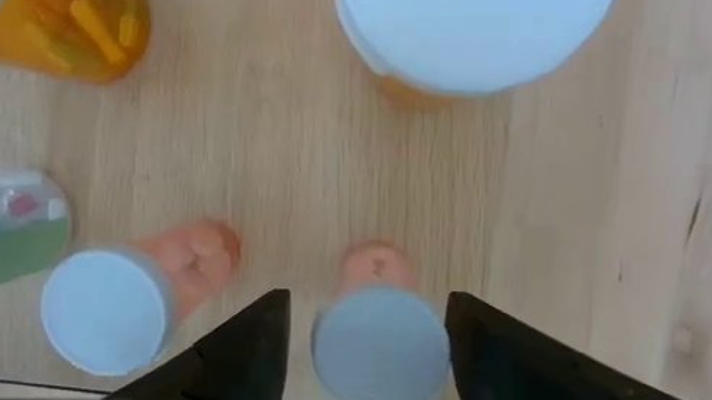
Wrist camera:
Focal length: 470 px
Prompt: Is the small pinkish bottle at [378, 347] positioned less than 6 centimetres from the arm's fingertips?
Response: yes

